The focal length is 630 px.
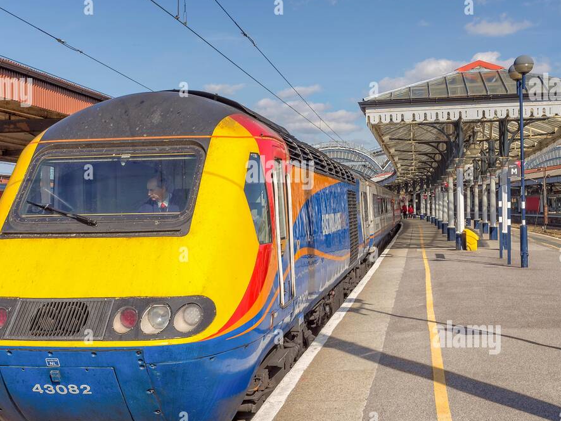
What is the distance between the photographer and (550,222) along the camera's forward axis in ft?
238

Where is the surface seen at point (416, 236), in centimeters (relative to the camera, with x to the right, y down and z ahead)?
(824, 156, 3854)

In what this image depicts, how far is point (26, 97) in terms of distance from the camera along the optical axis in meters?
13.9

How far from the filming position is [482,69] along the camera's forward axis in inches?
959

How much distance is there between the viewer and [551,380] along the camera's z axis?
7103mm

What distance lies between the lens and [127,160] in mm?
5774

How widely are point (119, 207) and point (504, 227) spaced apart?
18245 mm

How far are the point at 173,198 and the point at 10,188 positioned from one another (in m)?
1.62

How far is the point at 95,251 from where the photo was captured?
5.03 m

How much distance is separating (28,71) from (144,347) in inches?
445

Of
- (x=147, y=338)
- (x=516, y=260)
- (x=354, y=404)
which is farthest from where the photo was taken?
(x=516, y=260)

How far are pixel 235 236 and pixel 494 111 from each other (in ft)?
64.6

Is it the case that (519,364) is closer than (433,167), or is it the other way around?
(519,364)

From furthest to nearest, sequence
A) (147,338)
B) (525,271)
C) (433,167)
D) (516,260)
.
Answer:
(433,167) > (516,260) > (525,271) > (147,338)

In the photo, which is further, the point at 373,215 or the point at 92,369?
the point at 373,215

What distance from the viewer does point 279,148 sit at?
6.63m

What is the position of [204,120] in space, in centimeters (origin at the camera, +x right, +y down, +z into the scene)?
(-71, -83, 588)

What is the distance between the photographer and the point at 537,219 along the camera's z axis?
2995 inches

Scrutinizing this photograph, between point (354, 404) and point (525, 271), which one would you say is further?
point (525, 271)

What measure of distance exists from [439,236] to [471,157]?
6.73 m

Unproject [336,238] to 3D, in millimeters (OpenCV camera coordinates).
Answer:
(949, 464, 10664)

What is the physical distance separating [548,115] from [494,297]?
457 inches

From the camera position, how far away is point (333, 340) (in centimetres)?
944
